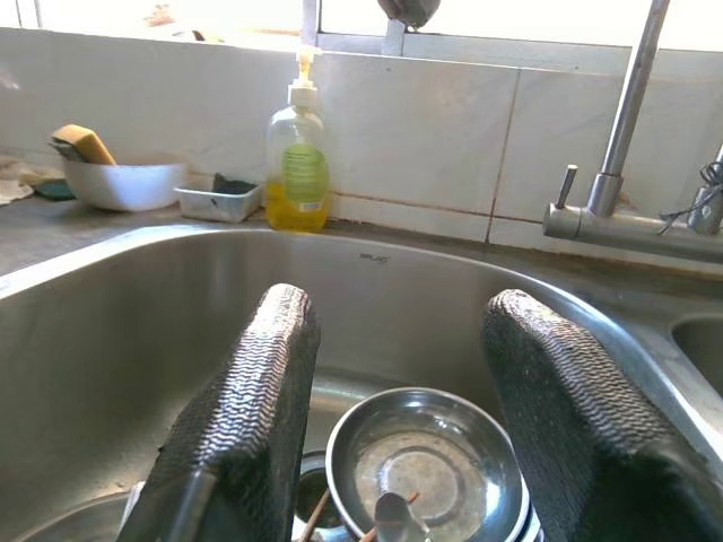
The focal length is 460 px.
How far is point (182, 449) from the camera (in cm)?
5.8
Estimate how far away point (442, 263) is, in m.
0.495
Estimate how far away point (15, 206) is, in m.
0.522
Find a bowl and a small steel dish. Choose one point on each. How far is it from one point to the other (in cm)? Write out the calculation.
Bowl: pixel (141, 186), depth ≈ 50.7 cm
Small steel dish: pixel (408, 440), depth ≈ 43.3 cm
Gap across the image ≈ 38.4 cm
Depth gap = 50.7 - 43.3 = 7.4 cm
Distance = √(gap across the image² + depth gap²) = √(38.4² + 7.4²) = 39.1 cm
